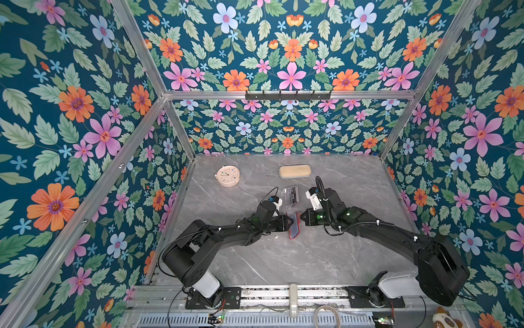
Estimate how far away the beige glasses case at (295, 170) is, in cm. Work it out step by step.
Opposite edges: (279, 171), (311, 170)
Real span ~ 17.7 cm
Span in pixels = sqrt((311 - 279)**2 + (171 - 170)**2) = 32 px
Focal length ~ 200 px
Distance = focal length * real span / span in pixels = 200 * 17.7 / 32 = 110.6 cm
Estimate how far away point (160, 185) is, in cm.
96.8
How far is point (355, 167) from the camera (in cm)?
117.8
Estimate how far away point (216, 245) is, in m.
0.475
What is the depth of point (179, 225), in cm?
96.0
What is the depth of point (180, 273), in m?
0.445
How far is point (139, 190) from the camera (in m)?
0.836
